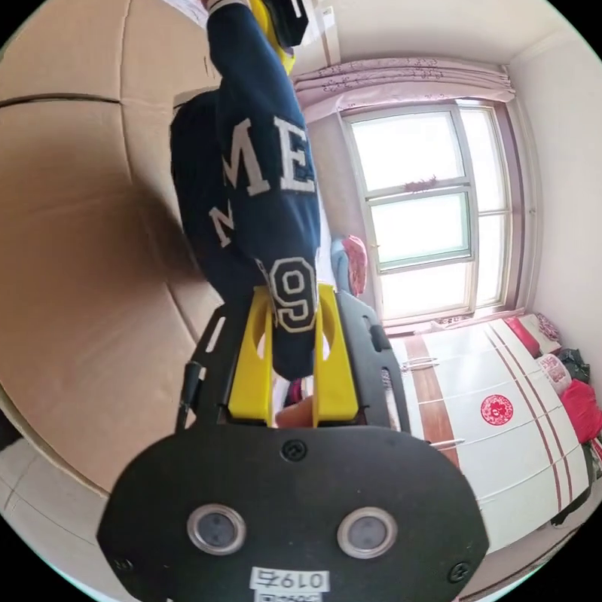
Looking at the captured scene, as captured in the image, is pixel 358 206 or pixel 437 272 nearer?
pixel 358 206

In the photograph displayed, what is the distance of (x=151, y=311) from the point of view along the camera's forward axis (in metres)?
0.212

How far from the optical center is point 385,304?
2.687 metres

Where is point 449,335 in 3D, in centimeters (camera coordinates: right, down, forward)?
(170.7, 41.7, 207.8)

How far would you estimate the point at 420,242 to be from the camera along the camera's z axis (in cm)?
222.1

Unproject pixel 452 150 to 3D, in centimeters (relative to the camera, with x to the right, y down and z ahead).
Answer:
(171.8, -163.2, 161.7)

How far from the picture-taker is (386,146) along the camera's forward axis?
178.6 centimetres

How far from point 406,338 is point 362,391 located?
255.6 centimetres

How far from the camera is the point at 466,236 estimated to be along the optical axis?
6.763 feet

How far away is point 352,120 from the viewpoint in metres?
1.689

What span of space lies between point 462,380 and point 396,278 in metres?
1.411

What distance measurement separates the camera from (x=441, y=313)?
2.595 meters

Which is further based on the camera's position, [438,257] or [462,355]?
[438,257]

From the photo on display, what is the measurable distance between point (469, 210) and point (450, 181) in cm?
42.3

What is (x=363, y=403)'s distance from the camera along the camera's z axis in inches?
2.50

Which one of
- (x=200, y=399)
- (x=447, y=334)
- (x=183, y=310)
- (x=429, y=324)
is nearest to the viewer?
(x=200, y=399)

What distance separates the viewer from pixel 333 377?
72 millimetres

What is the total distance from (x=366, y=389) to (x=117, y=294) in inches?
9.43

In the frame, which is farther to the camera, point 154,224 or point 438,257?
point 438,257

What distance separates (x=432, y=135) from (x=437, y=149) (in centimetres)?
16.0

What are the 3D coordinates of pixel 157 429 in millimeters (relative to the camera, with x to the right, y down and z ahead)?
(-173, 162, 195)

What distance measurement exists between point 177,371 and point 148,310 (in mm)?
91

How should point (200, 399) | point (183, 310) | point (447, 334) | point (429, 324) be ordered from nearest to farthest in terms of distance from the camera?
point (200, 399)
point (183, 310)
point (447, 334)
point (429, 324)
